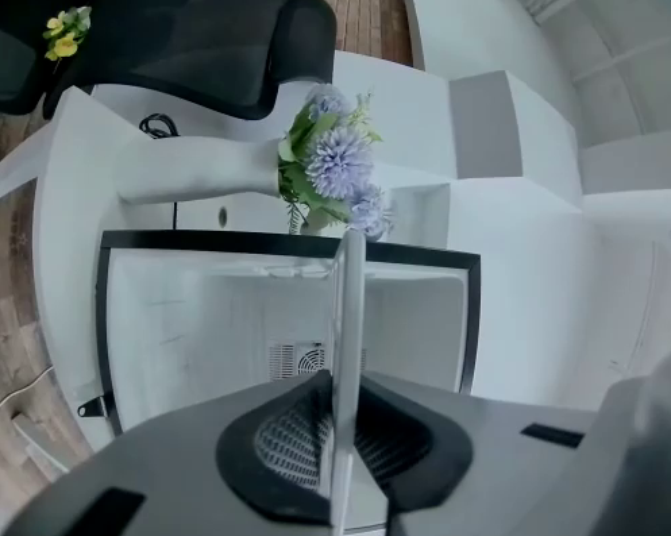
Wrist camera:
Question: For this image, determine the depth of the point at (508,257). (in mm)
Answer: 630 millimeters

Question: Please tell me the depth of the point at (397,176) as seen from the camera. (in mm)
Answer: 582 millimeters

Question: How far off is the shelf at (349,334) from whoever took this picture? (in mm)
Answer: 79 millimeters

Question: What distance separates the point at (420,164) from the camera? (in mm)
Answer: 524 millimeters

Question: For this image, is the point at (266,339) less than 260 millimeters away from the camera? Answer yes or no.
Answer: no

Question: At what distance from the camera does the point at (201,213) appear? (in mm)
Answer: 429 millimeters

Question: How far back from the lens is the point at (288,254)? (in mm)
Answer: 180 millimeters

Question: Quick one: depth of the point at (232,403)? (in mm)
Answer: 68 millimeters

